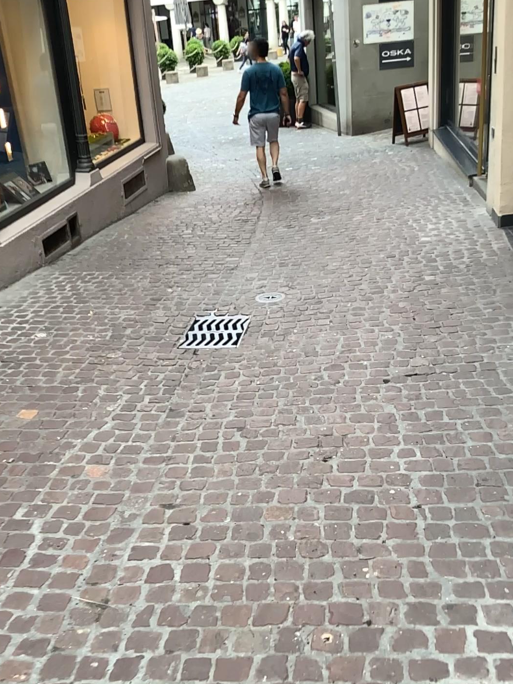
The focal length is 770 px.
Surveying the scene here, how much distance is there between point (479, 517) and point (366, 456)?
591 mm

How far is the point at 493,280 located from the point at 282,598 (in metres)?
3.32

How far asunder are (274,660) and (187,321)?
3041 millimetres

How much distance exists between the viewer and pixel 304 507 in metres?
2.78

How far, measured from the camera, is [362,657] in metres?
2.05

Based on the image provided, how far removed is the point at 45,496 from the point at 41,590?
60 centimetres

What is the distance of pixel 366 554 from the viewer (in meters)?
2.48

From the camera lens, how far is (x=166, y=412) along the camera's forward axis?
365cm

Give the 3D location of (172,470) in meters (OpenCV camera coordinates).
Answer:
(-0.34, 0.52, 3.12)

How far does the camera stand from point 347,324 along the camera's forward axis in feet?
15.0

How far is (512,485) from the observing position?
2791 mm

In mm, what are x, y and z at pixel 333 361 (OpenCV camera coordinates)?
(405, 102, 4079)

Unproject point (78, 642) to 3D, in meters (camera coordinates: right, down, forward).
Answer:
(-0.52, 0.87, 2.20)

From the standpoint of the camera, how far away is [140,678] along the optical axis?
80.6 inches

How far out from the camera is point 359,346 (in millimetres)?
4239

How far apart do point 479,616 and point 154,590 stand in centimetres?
97

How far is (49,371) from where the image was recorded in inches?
165
